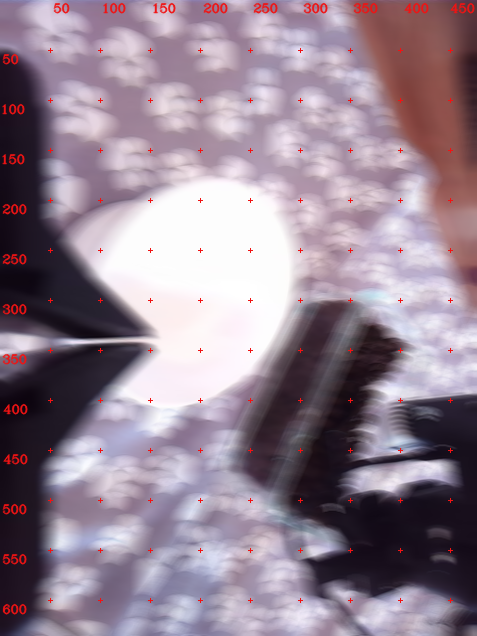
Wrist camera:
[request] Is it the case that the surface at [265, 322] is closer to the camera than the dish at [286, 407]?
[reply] yes
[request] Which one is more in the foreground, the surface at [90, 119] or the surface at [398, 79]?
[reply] surface at [90, 119]
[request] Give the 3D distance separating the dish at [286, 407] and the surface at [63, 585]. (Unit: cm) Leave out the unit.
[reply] 18.6
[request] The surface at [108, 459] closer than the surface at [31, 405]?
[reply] no
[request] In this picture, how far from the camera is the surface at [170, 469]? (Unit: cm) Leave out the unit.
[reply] 31.9
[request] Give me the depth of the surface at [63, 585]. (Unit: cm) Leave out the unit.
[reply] 28.3
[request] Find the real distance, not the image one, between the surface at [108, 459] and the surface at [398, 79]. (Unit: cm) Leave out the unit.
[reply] 43.9
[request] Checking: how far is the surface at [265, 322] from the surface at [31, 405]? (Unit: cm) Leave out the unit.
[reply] 22.7
